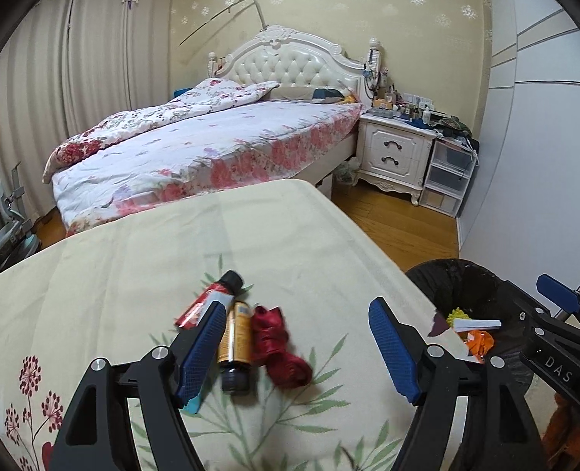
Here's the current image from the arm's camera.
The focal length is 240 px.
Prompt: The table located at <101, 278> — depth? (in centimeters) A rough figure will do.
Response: 21cm

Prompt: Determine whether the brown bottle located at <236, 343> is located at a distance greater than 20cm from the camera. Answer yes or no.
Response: No

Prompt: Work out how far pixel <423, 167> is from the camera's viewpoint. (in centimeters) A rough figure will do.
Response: 137cm

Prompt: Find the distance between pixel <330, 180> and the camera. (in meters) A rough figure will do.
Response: 1.34m

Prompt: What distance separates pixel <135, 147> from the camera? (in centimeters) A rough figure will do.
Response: 70cm

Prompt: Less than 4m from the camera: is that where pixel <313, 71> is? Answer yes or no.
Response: Yes

